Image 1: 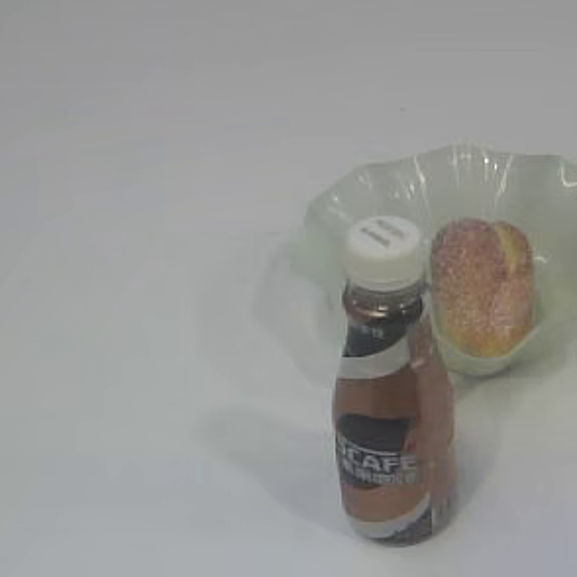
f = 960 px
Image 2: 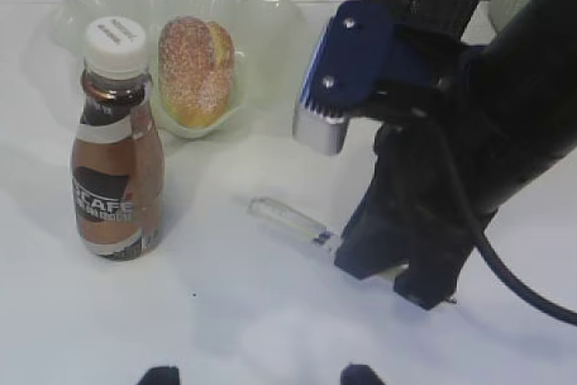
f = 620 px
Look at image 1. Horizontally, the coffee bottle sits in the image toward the right.
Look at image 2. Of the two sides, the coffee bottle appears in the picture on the left.
